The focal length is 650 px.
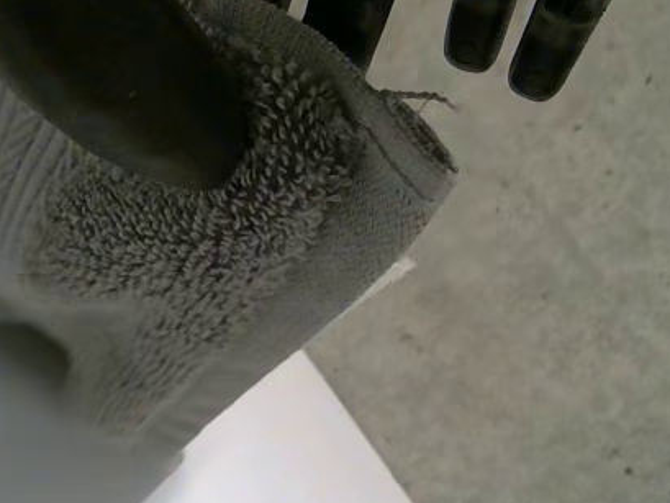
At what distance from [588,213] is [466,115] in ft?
0.508

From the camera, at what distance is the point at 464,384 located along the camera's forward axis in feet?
2.302

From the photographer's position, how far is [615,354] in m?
0.660

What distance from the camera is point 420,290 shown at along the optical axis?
704 millimetres

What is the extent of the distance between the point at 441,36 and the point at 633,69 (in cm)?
18.4

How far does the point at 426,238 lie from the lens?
0.696m

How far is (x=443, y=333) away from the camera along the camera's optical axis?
70.2cm

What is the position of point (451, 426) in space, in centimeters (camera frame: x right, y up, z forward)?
(12.4, -18.9, 71.0)

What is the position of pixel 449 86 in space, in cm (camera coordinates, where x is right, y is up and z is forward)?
(11.7, 17.1, 67.4)

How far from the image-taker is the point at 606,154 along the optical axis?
25.35 inches

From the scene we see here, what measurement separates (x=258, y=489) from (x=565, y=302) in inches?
14.21

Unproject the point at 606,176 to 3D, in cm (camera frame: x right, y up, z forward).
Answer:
(26.2, 7.3, 64.6)

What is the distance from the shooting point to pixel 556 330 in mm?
672

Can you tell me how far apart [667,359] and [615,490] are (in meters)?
0.144

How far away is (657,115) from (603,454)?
1.106ft

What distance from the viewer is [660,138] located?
631 millimetres

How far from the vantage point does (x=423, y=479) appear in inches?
28.52

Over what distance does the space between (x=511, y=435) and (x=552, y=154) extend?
292 mm
